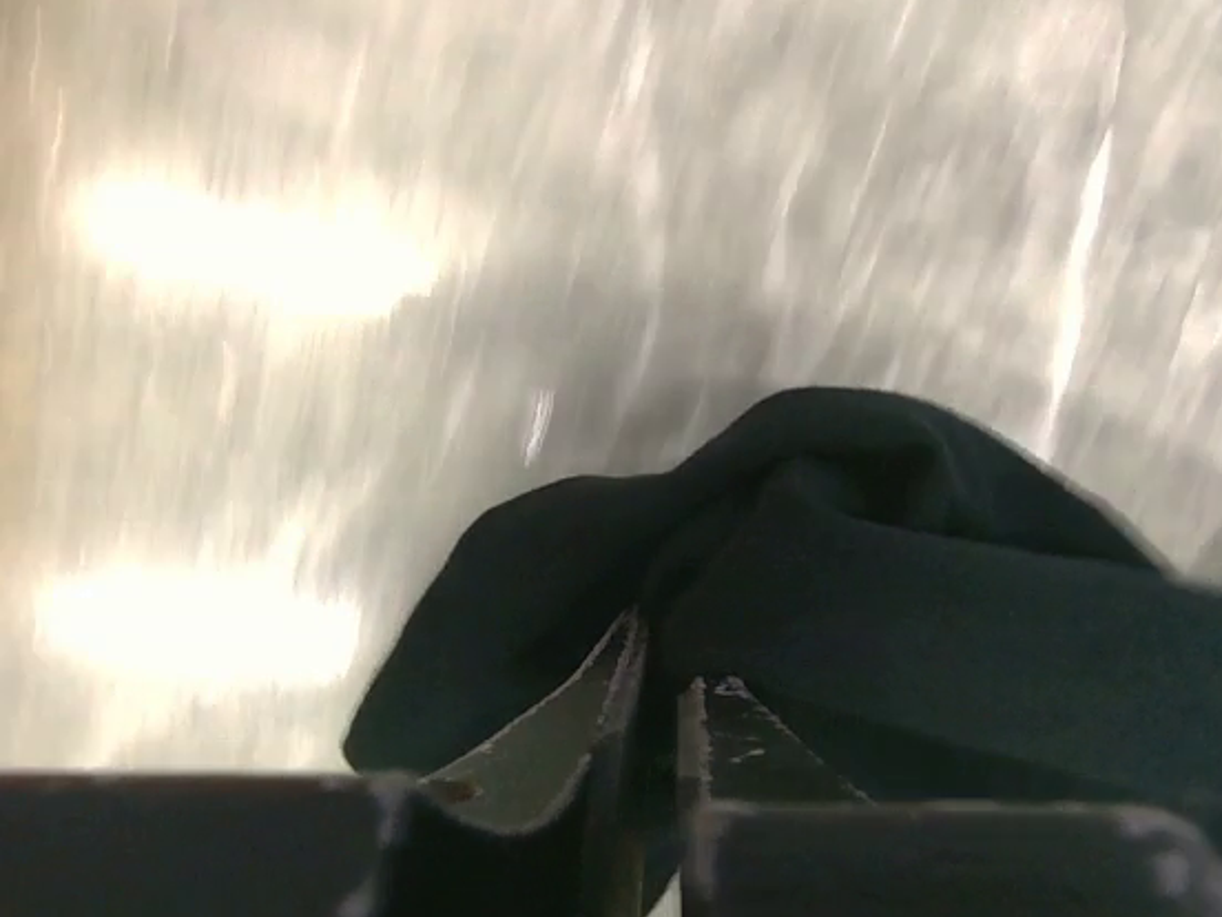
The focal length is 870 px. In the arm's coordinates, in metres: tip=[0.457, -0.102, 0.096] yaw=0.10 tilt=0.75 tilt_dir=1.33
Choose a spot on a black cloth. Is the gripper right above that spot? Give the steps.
Black cloth: at (957, 627)
Going straight down, the gripper lands at: (621, 578)
Gap right in the picture ≈ 0.079 m
Gap up in the picture ≈ -0.014 m
Picture right, in the arm's axes = (cos(yaw), sin(yaw)) = (cos(0.10), sin(0.10)) = (0.995, 0.100)
Picture up, in the arm's axes = (-sin(yaw), cos(yaw)) = (-0.100, 0.995)
Move = gap right * picture right + gap up * picture up = 0.079 * (0.995, 0.100) + (-0.014) * (-0.100, 0.995) = (0.080, -0.006) m
Target = tip + move = (0.457, -0.102) + (0.080, -0.006) = (0.537, -0.108) m
Distance to move = sqrt(0.080^2 + (-0.006)^2) = 0.080 m
Lined up (within 0.02 m)? 0.080 >= 0.02, so no
